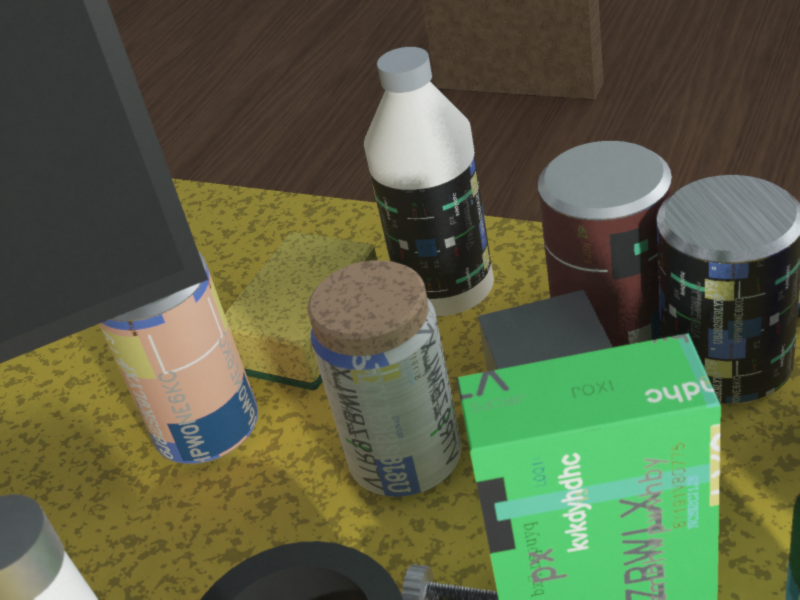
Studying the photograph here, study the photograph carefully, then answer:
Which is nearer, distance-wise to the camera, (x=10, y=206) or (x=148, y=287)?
(x=10, y=206)

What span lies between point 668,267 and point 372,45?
6.839ft

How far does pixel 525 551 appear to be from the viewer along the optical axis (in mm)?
423

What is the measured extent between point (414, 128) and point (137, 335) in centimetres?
19.7

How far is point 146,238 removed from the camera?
1.699ft

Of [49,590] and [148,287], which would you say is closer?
[49,590]

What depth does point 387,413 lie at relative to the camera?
567 mm

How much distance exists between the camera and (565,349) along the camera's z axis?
59.3cm

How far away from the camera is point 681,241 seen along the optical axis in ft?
1.872

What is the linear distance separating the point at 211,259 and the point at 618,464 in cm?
48.1

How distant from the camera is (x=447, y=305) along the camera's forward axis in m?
0.720

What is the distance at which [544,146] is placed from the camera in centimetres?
213.9

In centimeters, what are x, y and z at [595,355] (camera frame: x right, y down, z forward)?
(7.2, 2.0, 41.1)

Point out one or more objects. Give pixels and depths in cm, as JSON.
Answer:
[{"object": "can", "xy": [607, 233], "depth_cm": 60.7}, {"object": "sponge", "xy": [282, 308], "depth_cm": 69.6}]

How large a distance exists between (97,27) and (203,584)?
0.297 meters

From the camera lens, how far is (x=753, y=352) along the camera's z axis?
595 millimetres

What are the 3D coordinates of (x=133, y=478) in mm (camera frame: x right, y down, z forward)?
(-158, 106, 662)

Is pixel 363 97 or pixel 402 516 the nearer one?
pixel 402 516
